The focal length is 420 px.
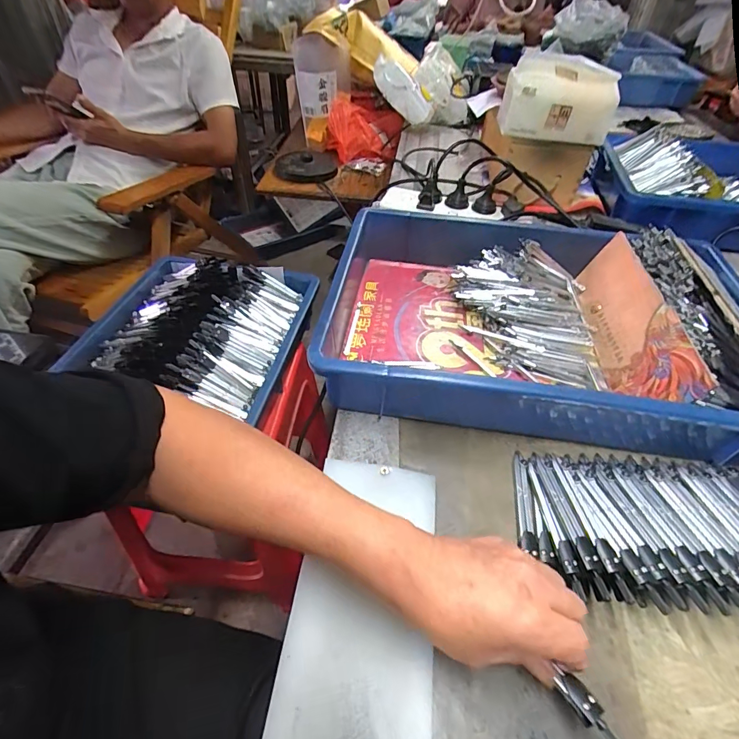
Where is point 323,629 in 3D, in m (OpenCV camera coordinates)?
(-0.029, 0.166, 0.269)

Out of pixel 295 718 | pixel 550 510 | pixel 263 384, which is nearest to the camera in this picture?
pixel 295 718

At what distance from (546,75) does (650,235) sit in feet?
0.890

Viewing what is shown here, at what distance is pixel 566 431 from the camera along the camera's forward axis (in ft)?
1.287

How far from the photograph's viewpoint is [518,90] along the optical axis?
0.584 m

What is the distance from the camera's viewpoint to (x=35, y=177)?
946mm

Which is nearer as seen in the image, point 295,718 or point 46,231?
point 295,718

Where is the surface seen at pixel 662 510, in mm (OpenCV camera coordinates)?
(224, 108, 322)

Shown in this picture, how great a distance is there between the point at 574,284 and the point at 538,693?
1.365 feet

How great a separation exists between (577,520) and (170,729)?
0.353 meters

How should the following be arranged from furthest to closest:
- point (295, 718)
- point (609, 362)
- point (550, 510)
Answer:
point (609, 362)
point (550, 510)
point (295, 718)

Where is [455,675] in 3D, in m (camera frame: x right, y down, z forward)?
(0.054, 0.191, 0.263)

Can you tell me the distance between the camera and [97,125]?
36.28 inches

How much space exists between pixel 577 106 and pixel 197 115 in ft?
2.879

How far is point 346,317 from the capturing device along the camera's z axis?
0.484 m

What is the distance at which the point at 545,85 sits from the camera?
569mm

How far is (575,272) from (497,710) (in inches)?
18.42

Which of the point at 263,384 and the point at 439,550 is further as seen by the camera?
the point at 263,384

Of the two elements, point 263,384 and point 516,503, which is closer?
point 516,503

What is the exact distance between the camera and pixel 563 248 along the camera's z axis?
50.8 centimetres

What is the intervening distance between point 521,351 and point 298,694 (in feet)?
1.157

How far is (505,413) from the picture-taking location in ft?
1.290

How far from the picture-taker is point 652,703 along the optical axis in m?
0.259
